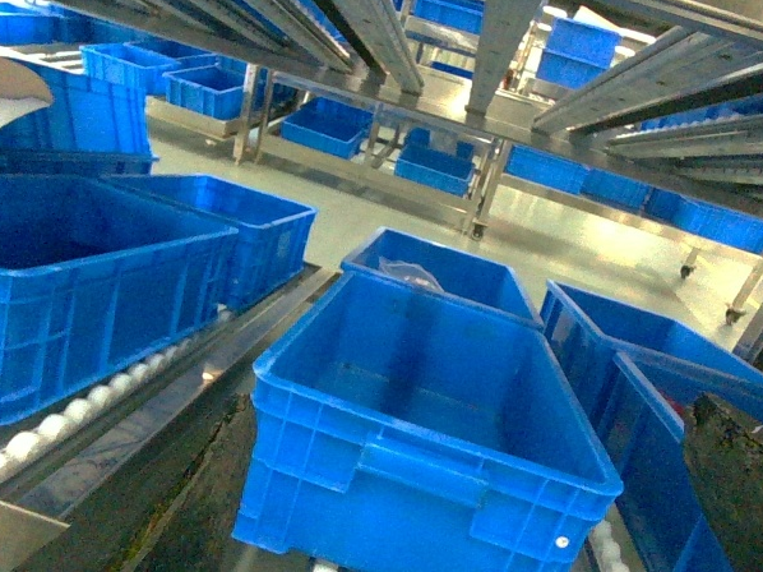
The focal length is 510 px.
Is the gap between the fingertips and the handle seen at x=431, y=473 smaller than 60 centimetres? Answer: yes
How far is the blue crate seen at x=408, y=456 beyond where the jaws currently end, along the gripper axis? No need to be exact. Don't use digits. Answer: nineteen centimetres
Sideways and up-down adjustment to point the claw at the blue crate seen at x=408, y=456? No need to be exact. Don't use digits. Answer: one centimetre left / twenty-four centimetres down
